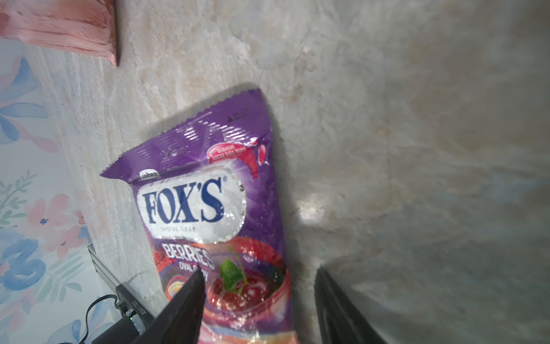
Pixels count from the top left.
| approach-axis distance from the fingertips to the packet near (199, 175) | 2.7 centimeters. |
| lateral move to align with the packet near (199, 175) | 3.0 centimeters left. |
| vertical aim offset for the packet near (199, 175), gripper frame | 4.2 centimeters up. |
